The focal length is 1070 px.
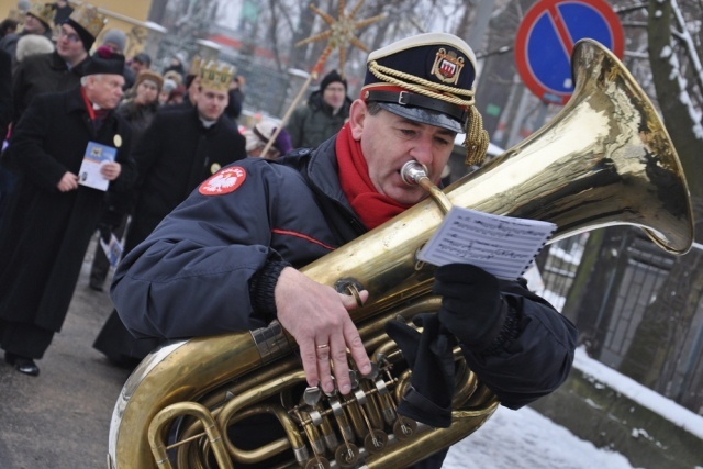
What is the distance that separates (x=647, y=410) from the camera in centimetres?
630

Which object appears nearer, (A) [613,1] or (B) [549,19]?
(B) [549,19]

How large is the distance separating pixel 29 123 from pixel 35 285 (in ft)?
2.96

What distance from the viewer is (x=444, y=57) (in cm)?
262

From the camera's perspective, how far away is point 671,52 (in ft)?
24.1

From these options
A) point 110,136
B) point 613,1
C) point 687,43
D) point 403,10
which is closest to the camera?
point 110,136

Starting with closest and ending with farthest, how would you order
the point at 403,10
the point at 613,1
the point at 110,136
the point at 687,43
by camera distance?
the point at 110,136 → the point at 687,43 → the point at 613,1 → the point at 403,10

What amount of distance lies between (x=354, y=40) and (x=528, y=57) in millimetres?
2034

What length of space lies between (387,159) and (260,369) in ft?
1.88

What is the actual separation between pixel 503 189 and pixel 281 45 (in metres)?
41.4

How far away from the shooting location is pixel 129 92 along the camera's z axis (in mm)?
11516

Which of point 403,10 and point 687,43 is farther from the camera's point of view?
point 403,10

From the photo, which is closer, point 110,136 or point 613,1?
point 110,136

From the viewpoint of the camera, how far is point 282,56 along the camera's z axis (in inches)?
1905

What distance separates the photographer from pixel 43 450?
4.89 meters

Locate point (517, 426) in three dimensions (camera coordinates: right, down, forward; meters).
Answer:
(1.07, 1.24, 6.89)

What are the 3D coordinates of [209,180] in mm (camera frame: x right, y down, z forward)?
(-345, -130, 2598)

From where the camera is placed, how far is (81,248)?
610cm

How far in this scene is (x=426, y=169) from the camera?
8.18ft

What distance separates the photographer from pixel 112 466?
2.56m

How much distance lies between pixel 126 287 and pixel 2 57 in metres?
4.52

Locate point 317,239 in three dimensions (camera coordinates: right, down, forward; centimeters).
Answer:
(-8, 1, 252)

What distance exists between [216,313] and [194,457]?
0.43 m
